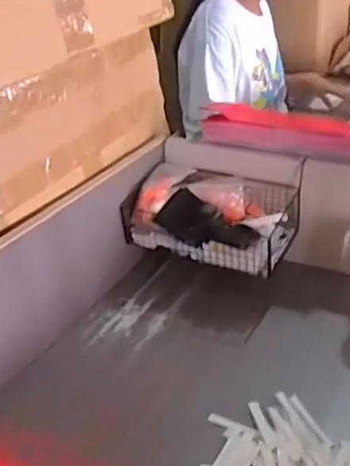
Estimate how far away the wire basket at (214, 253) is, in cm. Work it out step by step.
Edge pixels: (121, 204), (296, 234)
True size ~ 30.3 cm
Size in pixels = sqrt((296 - 121)**2 + (234 - 204)**2) = 178 px
Focal length ~ 580 px
Depth = focal length * true size / size in pixels = 580 * 30.3 / 178 = 98.7 cm
